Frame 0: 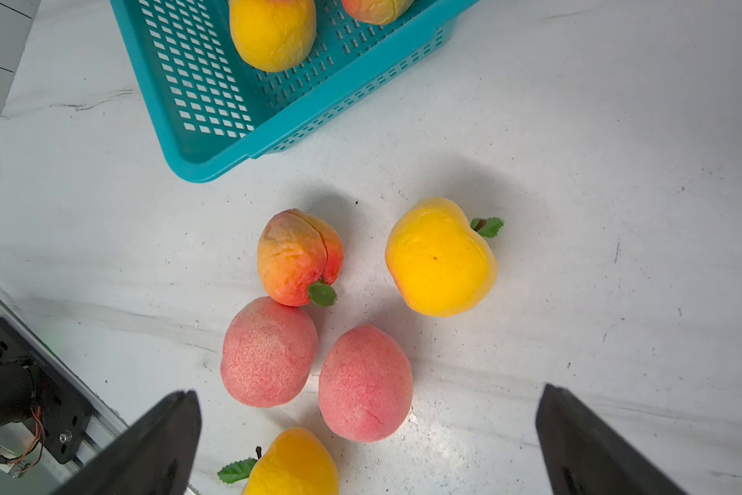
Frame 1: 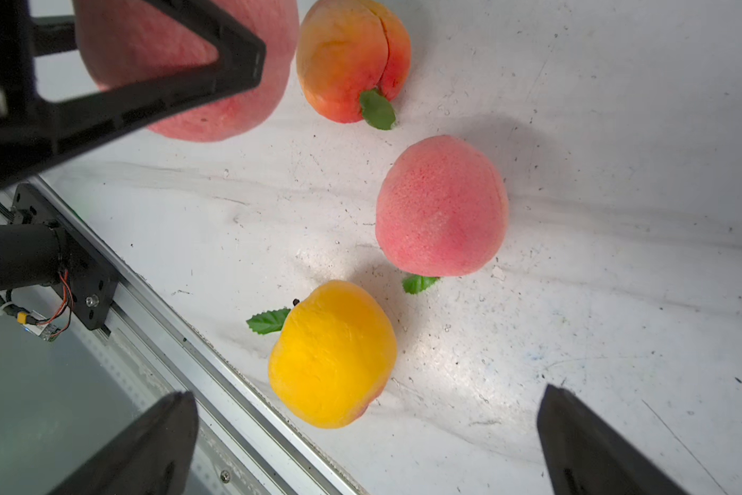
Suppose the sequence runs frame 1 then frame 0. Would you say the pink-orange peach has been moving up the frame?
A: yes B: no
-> B
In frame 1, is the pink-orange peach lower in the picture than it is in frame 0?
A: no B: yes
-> A
